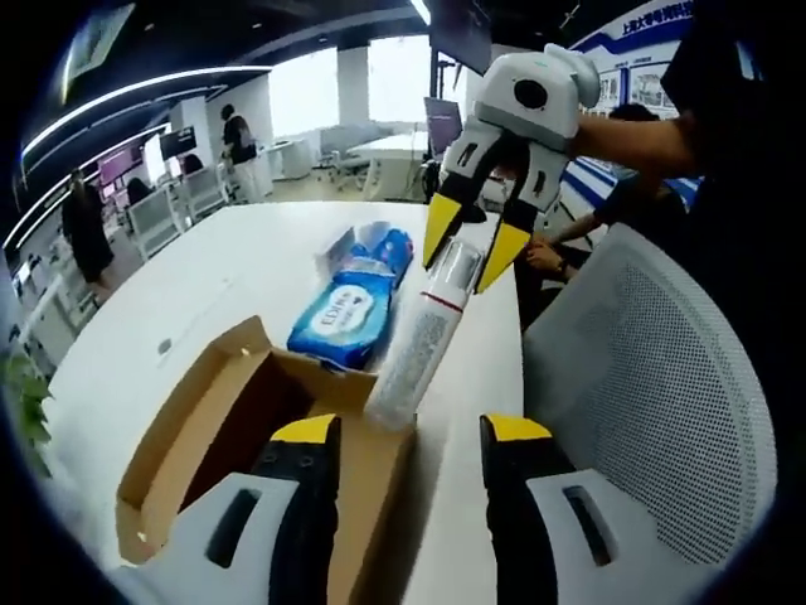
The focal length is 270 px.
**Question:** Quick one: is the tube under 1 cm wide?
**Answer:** no

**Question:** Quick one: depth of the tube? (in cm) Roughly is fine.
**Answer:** 14 cm

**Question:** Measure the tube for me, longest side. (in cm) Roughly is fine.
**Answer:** 12 cm

